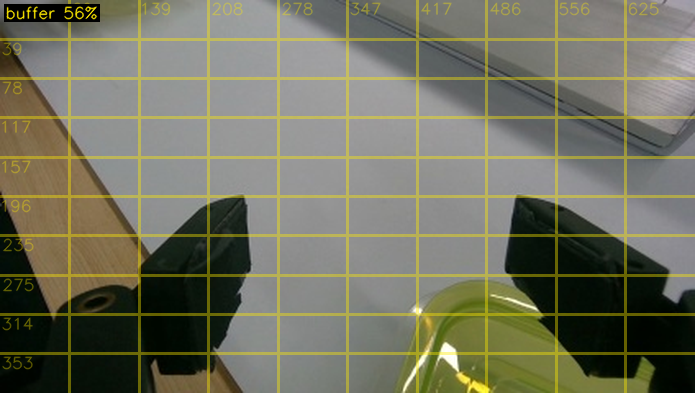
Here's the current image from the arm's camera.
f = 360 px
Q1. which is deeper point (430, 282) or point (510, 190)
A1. Point (510, 190)

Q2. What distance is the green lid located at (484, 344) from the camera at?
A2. Around 15.5 centimetres

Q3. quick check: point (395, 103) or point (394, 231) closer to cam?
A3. Point (394, 231)

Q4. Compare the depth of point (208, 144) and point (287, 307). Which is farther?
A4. Point (208, 144)

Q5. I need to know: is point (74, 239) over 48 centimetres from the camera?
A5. No

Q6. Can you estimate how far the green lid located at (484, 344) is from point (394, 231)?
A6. Around 6.8 centimetres

